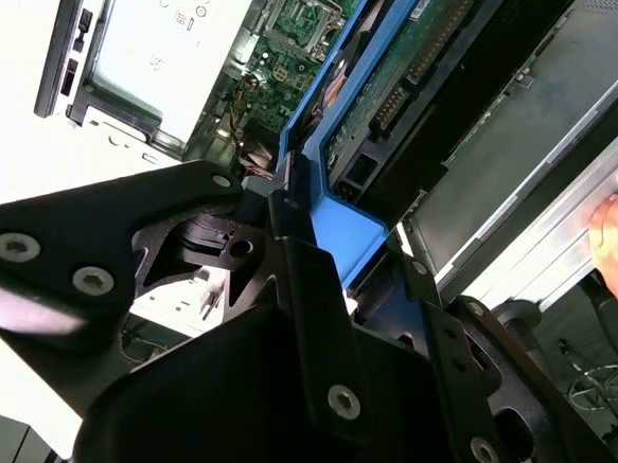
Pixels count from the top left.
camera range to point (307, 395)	0.06 metres
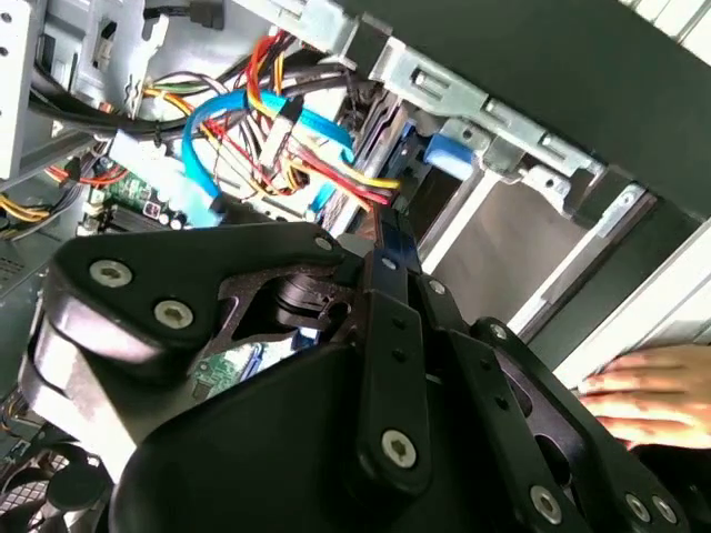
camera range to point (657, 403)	0.36 metres
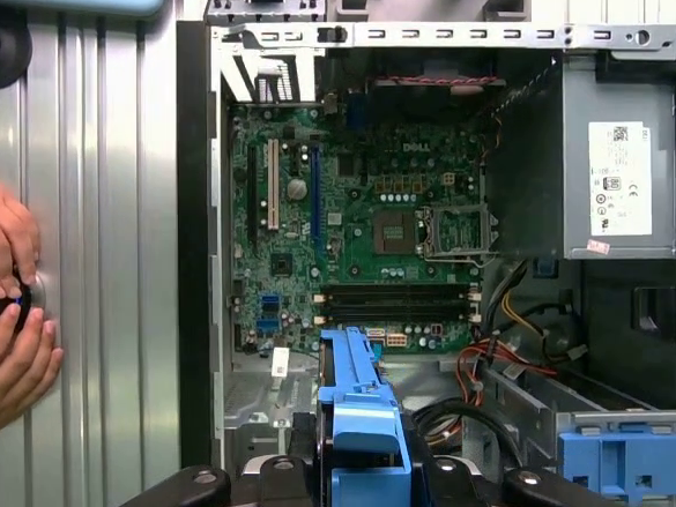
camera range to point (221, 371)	0.30 metres
